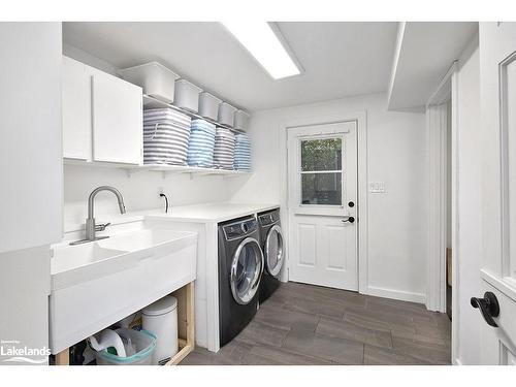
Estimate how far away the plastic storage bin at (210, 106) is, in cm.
239.3
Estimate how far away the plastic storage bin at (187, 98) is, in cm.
210.5
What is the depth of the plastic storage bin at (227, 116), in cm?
272.3
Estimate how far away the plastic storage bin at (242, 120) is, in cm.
299.4
